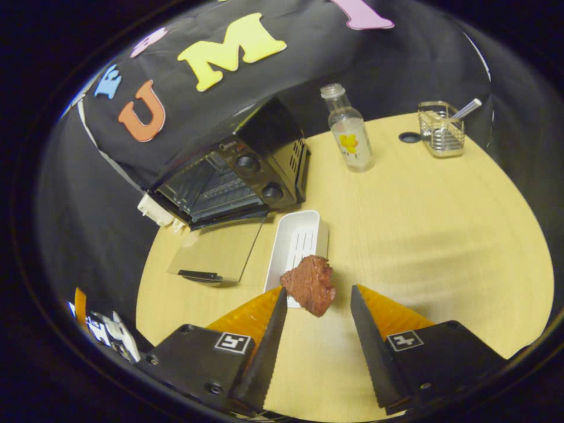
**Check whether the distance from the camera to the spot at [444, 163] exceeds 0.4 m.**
no

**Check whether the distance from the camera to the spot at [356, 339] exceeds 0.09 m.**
yes

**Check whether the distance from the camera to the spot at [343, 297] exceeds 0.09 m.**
yes

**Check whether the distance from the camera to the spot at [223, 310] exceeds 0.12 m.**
yes

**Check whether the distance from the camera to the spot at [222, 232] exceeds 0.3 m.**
yes

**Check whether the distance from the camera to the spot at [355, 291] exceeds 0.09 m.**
yes

